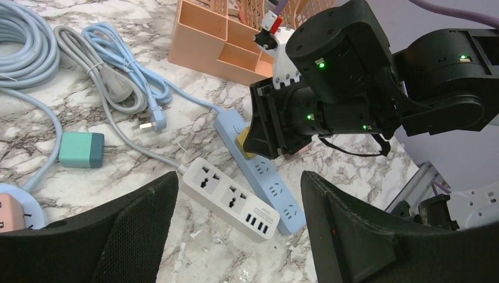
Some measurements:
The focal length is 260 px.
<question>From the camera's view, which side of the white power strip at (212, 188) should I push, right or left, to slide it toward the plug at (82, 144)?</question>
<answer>right</answer>
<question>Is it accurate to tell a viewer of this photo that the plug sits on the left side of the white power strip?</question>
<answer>yes</answer>
